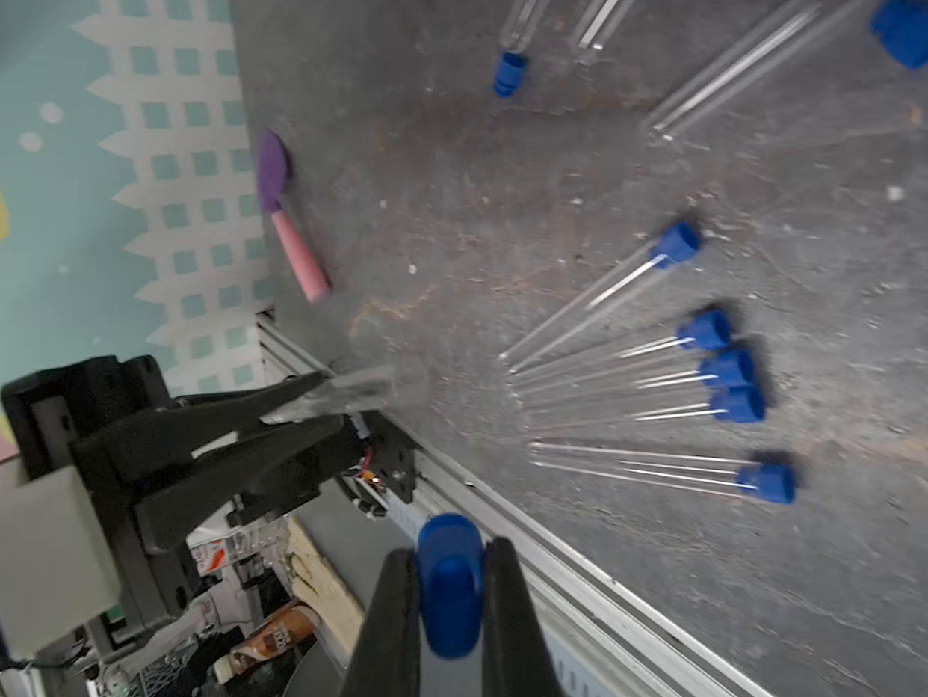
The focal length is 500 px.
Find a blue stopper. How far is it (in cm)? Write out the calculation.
Position in the image: (447, 549)
Endpoints: (450, 513), (450, 659)
Apparent size = 659 − 513 = 146 px
Physical size ≈ 2.3 cm
Distance = focal length × physical size / apparent size = 500 × 2.3 / 146 = 7.9 cm
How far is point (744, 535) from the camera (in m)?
0.246
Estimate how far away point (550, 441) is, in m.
0.336
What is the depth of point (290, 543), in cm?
87.0
